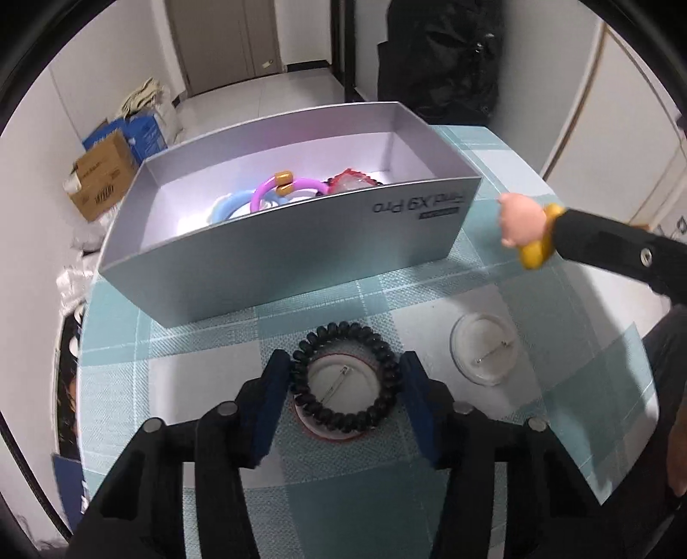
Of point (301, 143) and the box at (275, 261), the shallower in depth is the box at (275, 261).
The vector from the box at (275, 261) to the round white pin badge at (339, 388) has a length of 6.4 cm.
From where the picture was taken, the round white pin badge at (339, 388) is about 11.6 cm away.
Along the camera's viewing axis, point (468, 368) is 12.0 cm out.
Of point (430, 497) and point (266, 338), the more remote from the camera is point (266, 338).
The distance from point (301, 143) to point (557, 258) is 20.8 cm.
